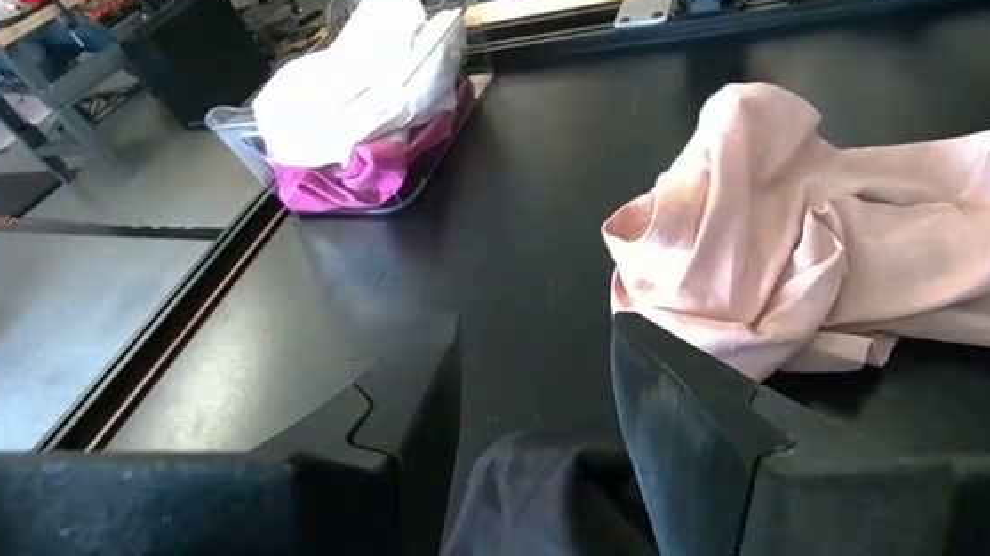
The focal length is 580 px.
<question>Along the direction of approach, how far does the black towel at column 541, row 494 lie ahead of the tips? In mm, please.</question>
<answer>64 mm</answer>
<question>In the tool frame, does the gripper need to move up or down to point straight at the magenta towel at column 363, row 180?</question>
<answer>down</answer>
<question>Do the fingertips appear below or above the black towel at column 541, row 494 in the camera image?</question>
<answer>above</answer>
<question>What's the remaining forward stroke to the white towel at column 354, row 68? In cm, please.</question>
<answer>36.5 cm</answer>
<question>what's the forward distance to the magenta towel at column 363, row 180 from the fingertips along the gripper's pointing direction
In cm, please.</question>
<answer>35.8 cm</answer>
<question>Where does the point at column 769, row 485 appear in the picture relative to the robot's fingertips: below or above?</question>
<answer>below</answer>
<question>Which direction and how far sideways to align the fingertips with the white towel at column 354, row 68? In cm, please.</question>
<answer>left: 11.7 cm</answer>
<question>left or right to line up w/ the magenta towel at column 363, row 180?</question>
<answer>left</answer>
